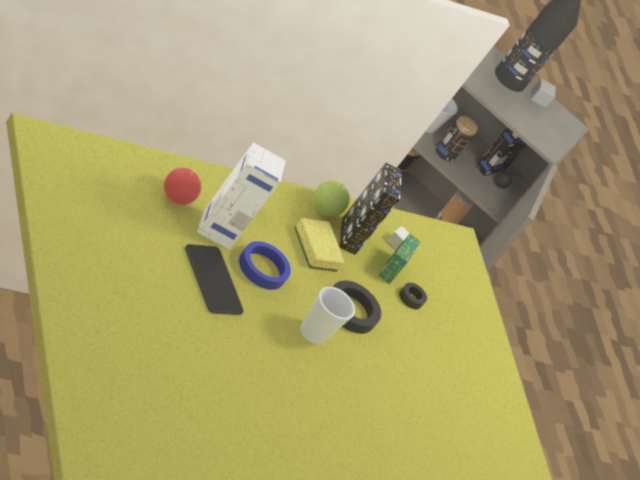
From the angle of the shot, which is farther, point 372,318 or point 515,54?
point 515,54

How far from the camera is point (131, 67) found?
453.8 centimetres

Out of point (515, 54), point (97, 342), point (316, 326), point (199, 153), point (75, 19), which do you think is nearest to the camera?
point (97, 342)

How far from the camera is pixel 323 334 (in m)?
4.06

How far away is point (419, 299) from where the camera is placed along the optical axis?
430.7cm

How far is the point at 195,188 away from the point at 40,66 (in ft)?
1.87

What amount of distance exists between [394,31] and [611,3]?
2918 mm

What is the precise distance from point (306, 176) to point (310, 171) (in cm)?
1.7

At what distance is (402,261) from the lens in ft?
14.05

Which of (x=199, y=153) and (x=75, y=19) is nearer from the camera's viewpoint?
(x=75, y=19)

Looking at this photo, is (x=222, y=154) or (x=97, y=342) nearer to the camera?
(x=97, y=342)

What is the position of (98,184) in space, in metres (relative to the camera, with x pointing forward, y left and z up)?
(4.065, 0.413, 0.104)

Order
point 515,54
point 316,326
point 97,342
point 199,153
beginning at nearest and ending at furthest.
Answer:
point 97,342 < point 316,326 < point 199,153 < point 515,54

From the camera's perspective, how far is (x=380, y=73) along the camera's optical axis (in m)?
4.69

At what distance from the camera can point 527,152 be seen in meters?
5.51

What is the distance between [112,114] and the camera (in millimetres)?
4632

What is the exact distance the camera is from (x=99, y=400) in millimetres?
3701

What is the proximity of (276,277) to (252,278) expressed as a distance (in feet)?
0.15

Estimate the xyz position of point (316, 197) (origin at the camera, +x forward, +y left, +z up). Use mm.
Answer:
(4329, 7, 84)

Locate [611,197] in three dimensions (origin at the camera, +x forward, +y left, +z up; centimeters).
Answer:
(658.0, -88.0, 12.8)

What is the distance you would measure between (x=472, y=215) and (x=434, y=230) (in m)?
1.16

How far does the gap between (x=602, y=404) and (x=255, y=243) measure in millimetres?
1990

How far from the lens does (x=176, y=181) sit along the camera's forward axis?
410.1 centimetres
